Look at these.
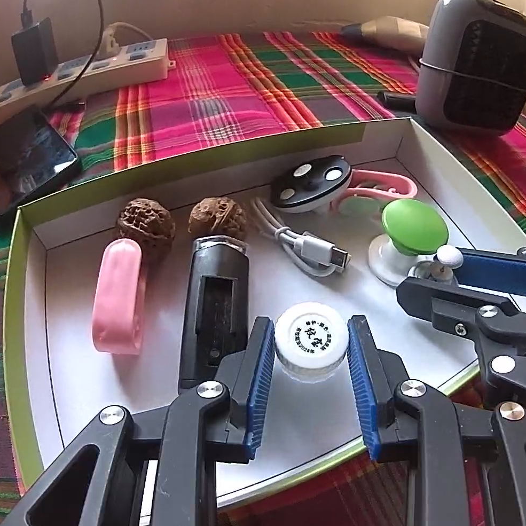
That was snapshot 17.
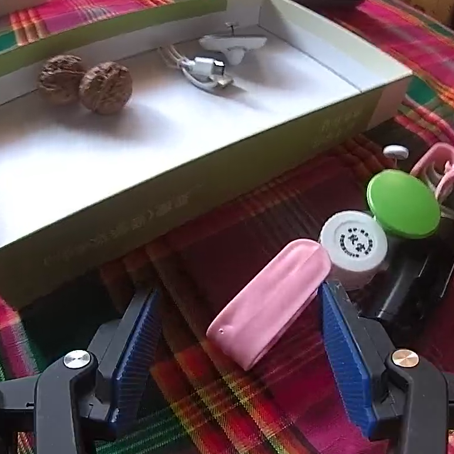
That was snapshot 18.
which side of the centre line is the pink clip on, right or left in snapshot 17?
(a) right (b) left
b
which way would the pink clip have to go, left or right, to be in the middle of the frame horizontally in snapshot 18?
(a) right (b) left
b
